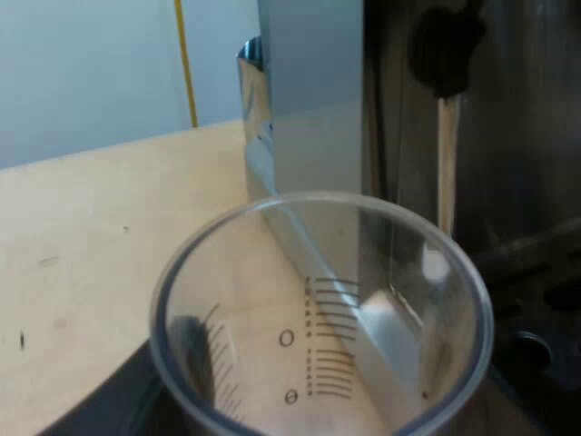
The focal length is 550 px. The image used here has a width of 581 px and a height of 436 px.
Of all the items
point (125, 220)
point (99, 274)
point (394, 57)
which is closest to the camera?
point (394, 57)

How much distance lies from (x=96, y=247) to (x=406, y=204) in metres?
0.238

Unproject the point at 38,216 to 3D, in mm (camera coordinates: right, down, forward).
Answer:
(-195, -11, 417)

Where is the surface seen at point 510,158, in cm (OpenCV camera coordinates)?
(9.8, -3.4, 25.4)

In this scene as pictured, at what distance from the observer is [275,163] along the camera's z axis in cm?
33.8

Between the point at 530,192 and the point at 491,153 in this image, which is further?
the point at 530,192

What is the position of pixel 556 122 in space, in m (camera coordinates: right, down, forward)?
(0.118, -0.050, 0.255)

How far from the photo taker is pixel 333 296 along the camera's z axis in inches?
4.61

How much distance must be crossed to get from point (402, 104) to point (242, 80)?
24.2 cm

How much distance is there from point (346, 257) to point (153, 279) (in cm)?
27.2

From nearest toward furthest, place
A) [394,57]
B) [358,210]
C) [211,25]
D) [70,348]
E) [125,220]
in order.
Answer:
[358,210] → [394,57] → [70,348] → [125,220] → [211,25]

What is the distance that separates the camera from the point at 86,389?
29.6cm

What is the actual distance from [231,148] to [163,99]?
0.543 metres

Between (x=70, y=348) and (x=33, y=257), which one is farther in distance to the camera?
(x=33, y=257)

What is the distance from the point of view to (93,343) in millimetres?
320

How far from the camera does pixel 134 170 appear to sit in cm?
46.4

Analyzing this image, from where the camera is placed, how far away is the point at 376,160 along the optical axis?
230mm

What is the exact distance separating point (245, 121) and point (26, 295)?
0.208 m

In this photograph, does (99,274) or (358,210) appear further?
(99,274)

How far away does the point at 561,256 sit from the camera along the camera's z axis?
28.6cm

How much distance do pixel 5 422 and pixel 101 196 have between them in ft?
0.651

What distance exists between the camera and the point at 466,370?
0.091 meters

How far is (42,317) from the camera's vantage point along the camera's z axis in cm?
33.7
